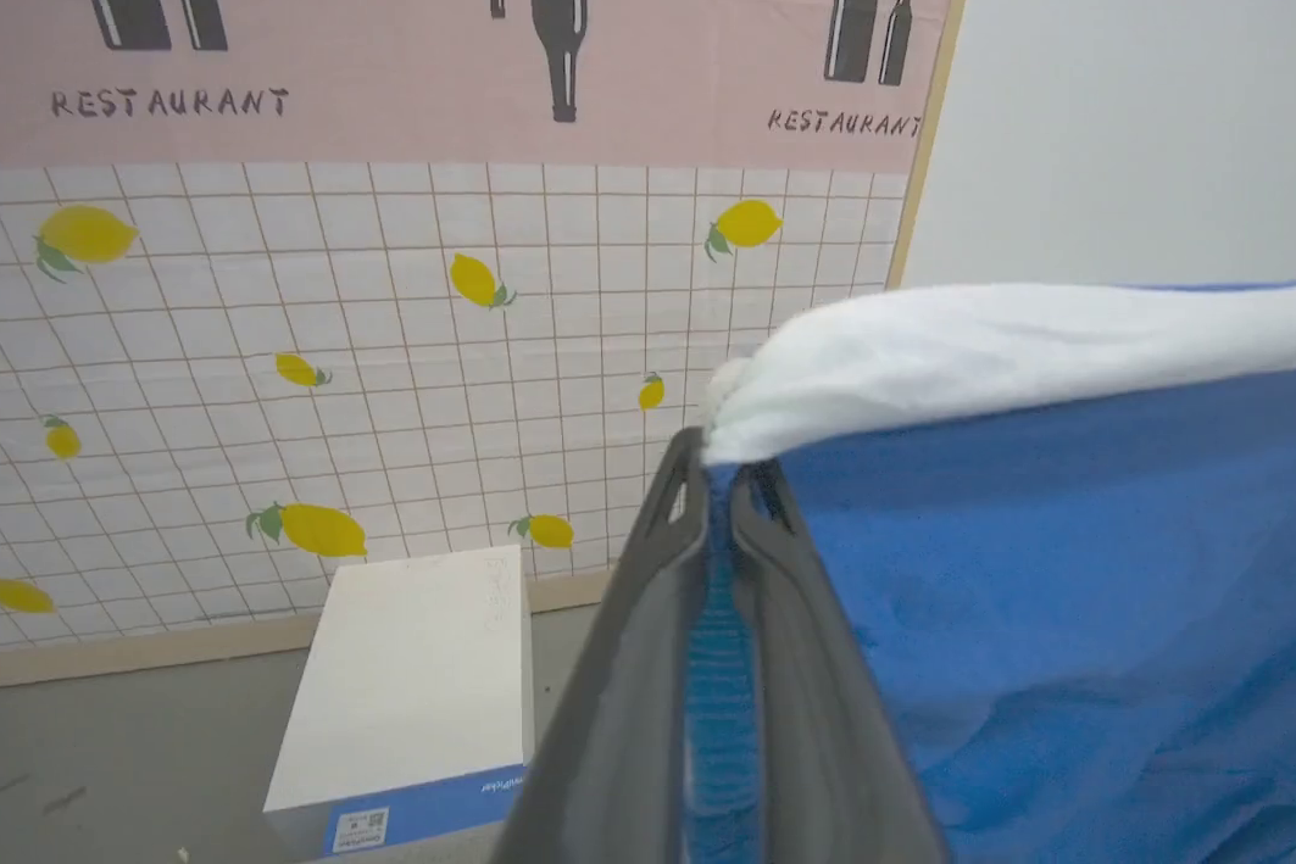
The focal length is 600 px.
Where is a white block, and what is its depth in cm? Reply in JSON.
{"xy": [409, 743], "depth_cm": 53.6}
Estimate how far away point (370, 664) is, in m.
0.605
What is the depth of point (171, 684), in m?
0.702
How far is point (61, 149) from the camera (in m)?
0.433
